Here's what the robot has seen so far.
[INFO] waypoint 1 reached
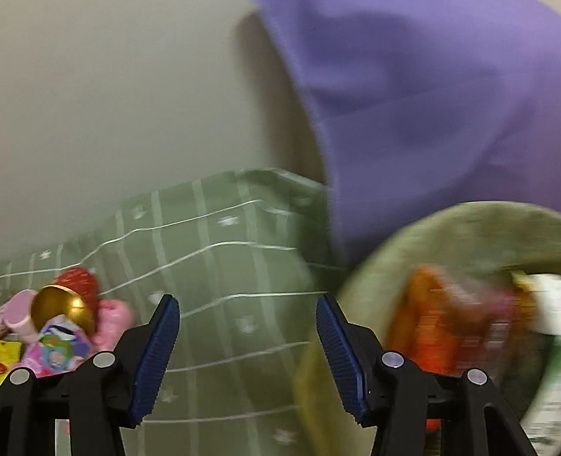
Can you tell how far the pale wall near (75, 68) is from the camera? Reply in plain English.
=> Roughly 20.7 centimetres.
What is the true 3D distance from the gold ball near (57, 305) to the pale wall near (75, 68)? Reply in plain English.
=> Best guess: 22.6 centimetres.
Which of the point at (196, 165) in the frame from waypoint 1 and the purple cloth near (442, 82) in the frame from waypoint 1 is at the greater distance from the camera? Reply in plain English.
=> The point at (196, 165) in the frame from waypoint 1 is further away.
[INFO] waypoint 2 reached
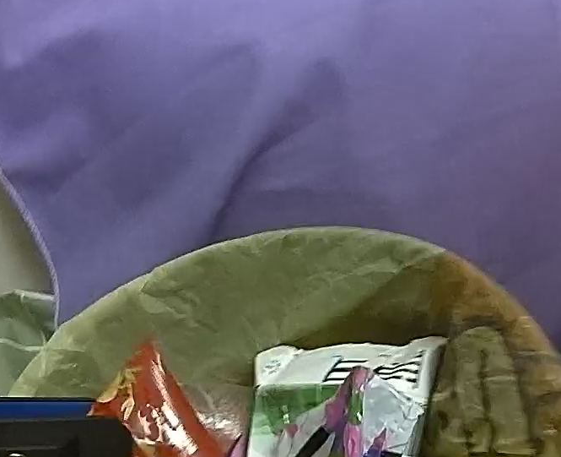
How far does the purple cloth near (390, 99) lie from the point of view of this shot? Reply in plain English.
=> About 27.5 centimetres.
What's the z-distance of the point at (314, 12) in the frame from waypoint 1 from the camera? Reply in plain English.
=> It's 19.9 centimetres away.
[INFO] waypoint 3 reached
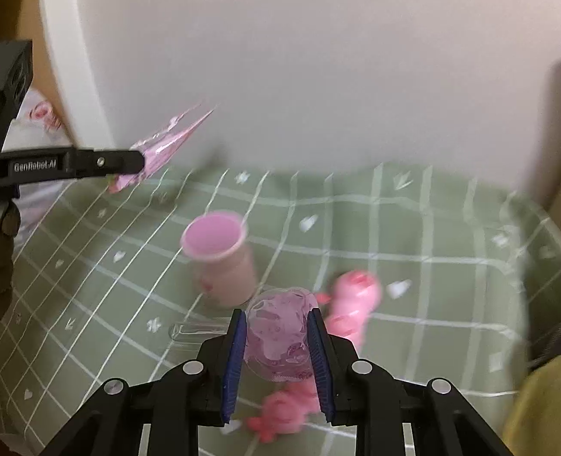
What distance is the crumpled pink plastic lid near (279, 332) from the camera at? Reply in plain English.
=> Maybe 12.4 centimetres.
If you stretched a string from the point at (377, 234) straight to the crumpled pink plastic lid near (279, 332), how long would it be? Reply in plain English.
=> ~13.9 centimetres
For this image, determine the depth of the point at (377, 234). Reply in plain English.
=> The point at (377, 234) sits about 22.3 centimetres away.
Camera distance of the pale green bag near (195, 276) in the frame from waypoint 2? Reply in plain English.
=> Roughly 21.3 centimetres.
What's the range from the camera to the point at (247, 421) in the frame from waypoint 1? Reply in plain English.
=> Roughly 18.9 centimetres.
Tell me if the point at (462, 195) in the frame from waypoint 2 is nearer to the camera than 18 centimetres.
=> No.
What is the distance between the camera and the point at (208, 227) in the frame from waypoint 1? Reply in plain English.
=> It's roughly 27.4 centimetres from the lens.
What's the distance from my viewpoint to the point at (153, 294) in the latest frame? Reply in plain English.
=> About 24.2 centimetres.
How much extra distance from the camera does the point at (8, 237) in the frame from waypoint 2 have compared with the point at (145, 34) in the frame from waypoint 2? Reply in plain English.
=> The gap is 9.9 centimetres.
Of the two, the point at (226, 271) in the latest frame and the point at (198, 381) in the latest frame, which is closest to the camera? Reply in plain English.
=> It's the point at (198, 381) in the latest frame.
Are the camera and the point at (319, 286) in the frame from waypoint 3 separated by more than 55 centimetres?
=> No.
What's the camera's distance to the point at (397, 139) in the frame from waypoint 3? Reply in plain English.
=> Roughly 21.7 centimetres from the viewpoint.
